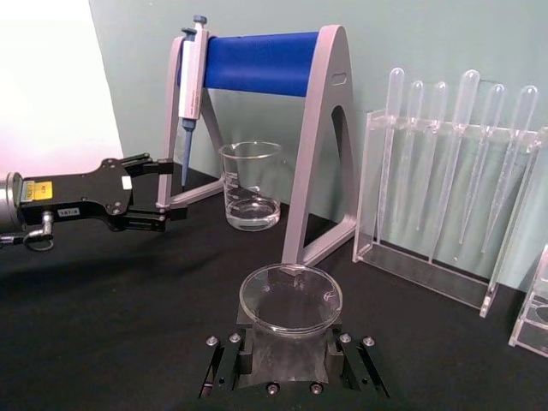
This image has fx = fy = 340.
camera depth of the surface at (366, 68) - 16.5 in
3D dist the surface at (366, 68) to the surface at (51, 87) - 33.0 in
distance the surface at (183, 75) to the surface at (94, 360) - 14.3 in
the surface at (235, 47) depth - 17.0 in
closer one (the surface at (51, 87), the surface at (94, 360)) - the surface at (94, 360)
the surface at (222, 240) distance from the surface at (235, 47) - 10.3 in
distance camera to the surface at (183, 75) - 18.3 in
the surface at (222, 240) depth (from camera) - 19.2 in
